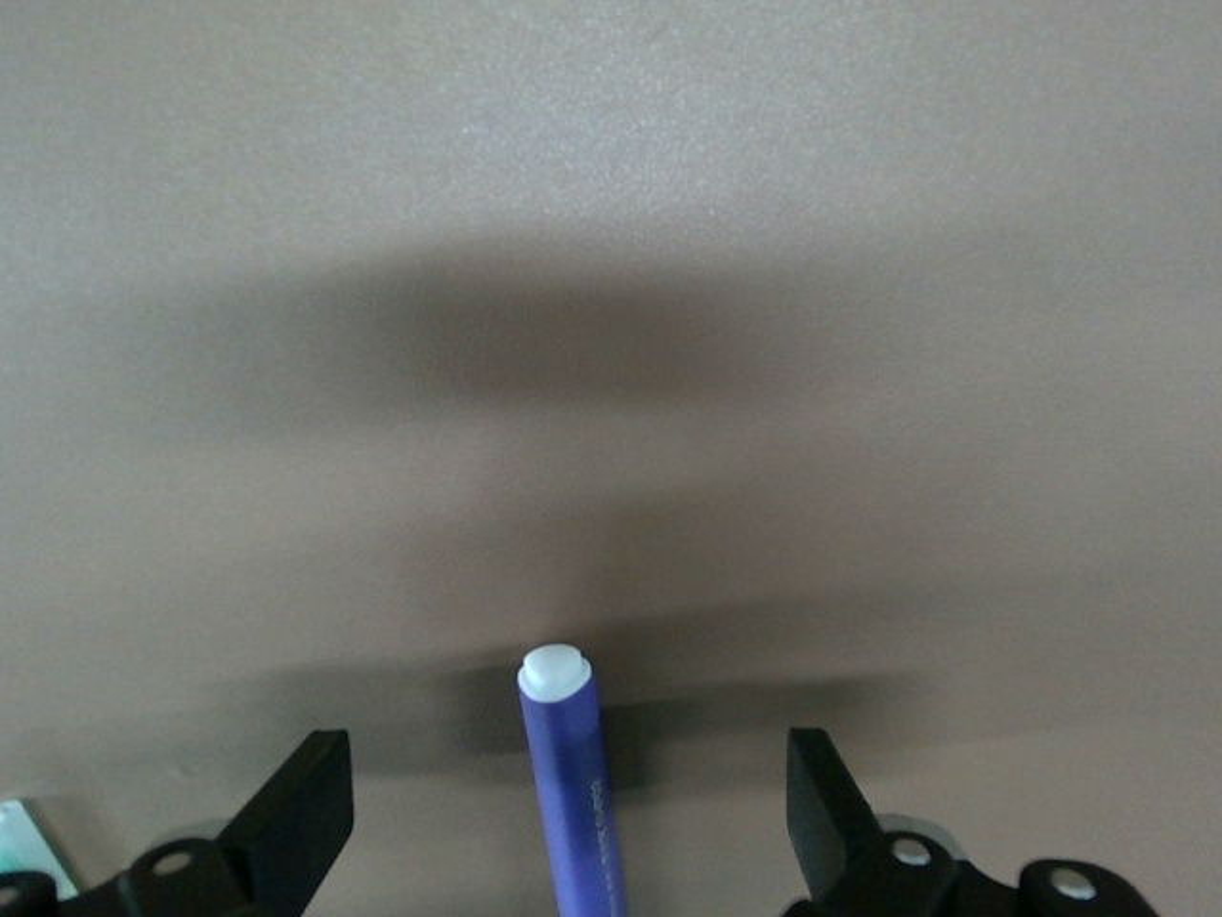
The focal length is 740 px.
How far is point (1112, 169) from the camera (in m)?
0.126
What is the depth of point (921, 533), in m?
0.147
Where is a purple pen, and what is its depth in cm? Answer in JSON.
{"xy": [573, 784], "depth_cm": 15.3}
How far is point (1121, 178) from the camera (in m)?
0.126
